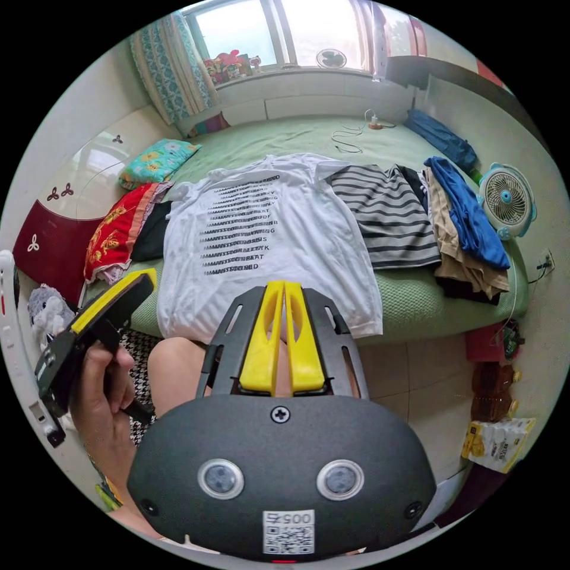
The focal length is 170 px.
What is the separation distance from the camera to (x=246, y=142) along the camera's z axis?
69.9 centimetres

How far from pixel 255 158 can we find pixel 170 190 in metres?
0.444

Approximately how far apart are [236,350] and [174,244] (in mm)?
488

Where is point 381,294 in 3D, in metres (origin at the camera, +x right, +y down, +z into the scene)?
(0.185, 0.013, 0.295)

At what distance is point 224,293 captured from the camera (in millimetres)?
357

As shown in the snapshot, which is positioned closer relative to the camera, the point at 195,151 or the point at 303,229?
the point at 303,229

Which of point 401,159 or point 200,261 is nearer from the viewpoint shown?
point 200,261

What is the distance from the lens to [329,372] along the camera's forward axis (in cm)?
6.2

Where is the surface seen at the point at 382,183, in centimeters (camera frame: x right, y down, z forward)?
(27.6, -30.0, 37.7)

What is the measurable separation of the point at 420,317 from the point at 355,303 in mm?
153

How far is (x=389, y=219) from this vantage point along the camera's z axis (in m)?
0.317

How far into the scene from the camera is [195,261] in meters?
0.397

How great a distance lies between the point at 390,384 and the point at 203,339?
779mm

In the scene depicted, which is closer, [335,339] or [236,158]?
[335,339]

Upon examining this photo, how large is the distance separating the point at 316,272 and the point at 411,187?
38.1cm

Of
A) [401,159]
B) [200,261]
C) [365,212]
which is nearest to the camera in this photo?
[365,212]

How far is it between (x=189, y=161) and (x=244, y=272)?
38.73 inches

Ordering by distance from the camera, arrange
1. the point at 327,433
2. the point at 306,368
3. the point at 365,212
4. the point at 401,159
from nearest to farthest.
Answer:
1. the point at 327,433
2. the point at 306,368
3. the point at 365,212
4. the point at 401,159

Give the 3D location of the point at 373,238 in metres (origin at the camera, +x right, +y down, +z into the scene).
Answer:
(0.183, -0.105, 0.316)

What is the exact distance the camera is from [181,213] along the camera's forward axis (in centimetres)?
46.1

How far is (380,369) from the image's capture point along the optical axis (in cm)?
62.8

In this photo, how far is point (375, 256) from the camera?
0.309m

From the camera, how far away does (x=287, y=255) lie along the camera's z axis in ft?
1.194
